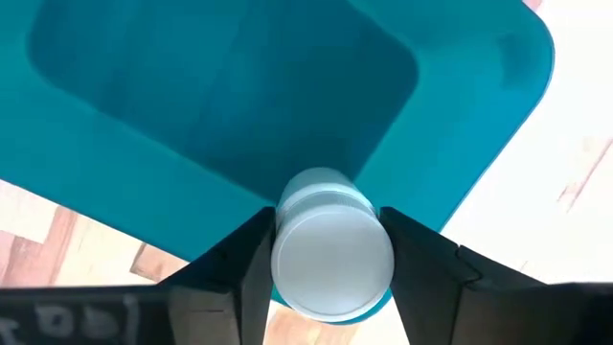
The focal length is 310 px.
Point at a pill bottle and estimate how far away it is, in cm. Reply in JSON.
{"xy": [333, 251], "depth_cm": 8.6}
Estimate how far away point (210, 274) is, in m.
0.061
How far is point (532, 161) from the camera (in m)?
0.192
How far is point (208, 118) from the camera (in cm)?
15.3
